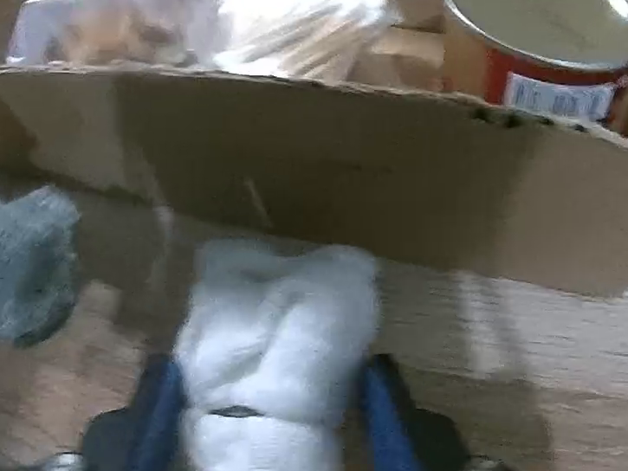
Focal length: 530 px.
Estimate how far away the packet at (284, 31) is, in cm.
18.5
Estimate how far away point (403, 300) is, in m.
0.147
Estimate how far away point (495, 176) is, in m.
0.106
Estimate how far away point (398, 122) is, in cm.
10.3
